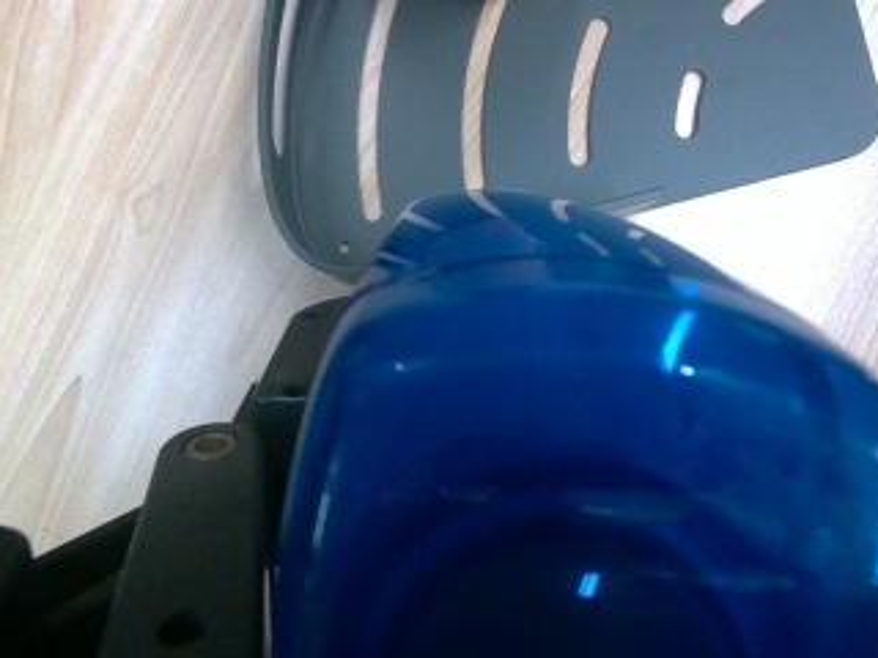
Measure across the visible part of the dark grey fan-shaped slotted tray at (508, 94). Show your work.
Real span ≈ 22.2 cm
Edges: (259, 139), (873, 139)
Apparent span = 873 - 259 = 614 px
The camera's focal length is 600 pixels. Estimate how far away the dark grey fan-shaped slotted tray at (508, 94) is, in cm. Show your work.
Distance from the camera = focal length · real span / apparent span = 600 · 22.2 / 614 = 21.7 cm
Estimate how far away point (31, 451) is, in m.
0.24
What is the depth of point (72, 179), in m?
0.24
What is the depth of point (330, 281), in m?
0.23
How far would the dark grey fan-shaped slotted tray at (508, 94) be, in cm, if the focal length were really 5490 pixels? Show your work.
Distance from the camera = focal length · real span / apparent span = 5490 · 22.2 / 614 = 198.5 cm
